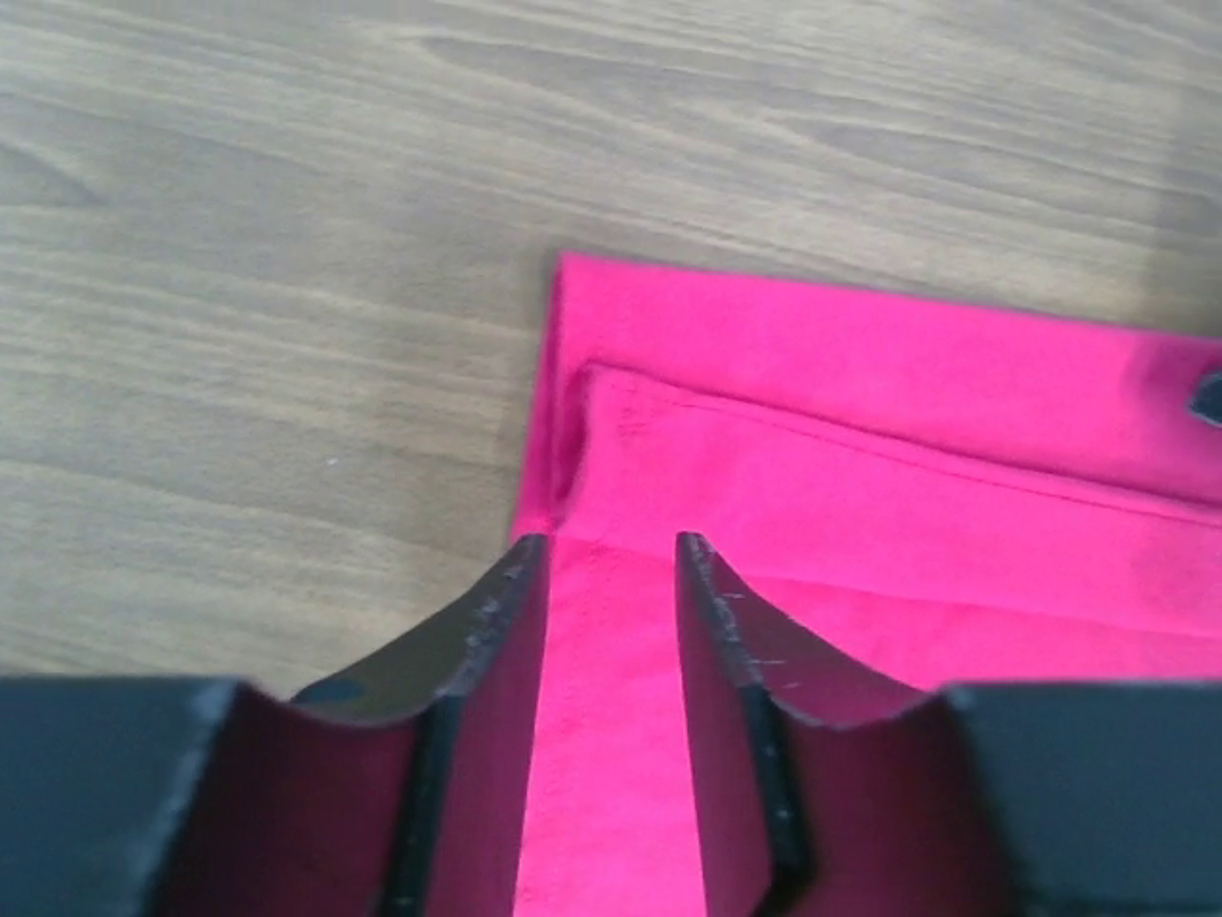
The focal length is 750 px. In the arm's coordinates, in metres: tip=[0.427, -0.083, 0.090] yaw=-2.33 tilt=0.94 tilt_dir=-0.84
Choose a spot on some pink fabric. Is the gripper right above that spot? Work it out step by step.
Pink fabric: pixel (969, 491)
Where the gripper would land: (585, 537)
Error right in the picture ≈ 0.125 m
Error up in the picture ≈ 0.014 m
Picture right, in the arm's axes = (cos(yaw), sin(yaw)) = (cos(-2.33), sin(-2.33)) = (-0.688, -0.725)
Picture up, in the arm's axes = (-sin(yaw), cos(yaw)) = (0.725, -0.688)
Move = error right × picture right + error up × picture up = 0.125 × (-0.688, -0.725) + 0.014 × (0.725, -0.688) = (-0.076, -0.100) m
New position = tip + move = (0.427, -0.083) + (-0.076, -0.100) = (0.351, -0.183) m
Length of the move = √((-0.076)² + (-0.100)²) = 0.126 m
Lined up (within 0.02 m)? 0.126 ≥ 0.02, so no
